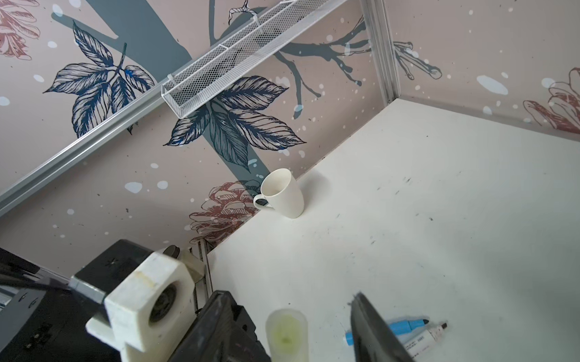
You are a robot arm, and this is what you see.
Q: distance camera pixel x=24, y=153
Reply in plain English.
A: Pixel x=24, y=153 sits 44 cm from the camera.
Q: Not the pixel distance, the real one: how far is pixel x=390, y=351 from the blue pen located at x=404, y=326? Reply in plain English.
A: The straight-line distance between pixel x=390, y=351 and the blue pen located at x=404, y=326 is 33 cm.
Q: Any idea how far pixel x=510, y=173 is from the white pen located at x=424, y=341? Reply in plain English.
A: The vector from pixel x=510, y=173 to the white pen located at x=424, y=341 has a length of 31 cm.
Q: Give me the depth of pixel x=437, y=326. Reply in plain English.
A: From the lens, pixel x=437, y=326 is about 32 cm away.
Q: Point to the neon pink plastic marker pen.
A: No neon pink plastic marker pen in view, so I can't say.
